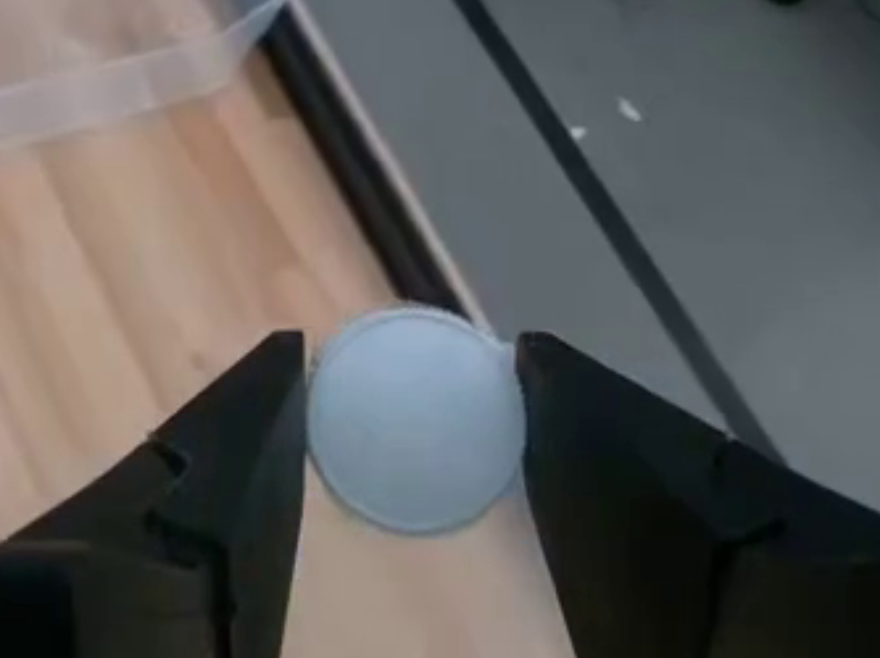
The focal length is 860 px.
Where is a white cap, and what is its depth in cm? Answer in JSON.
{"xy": [417, 411], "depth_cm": 10.1}
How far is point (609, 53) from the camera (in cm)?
193.1
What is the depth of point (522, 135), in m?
1.722
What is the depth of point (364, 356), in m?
0.103
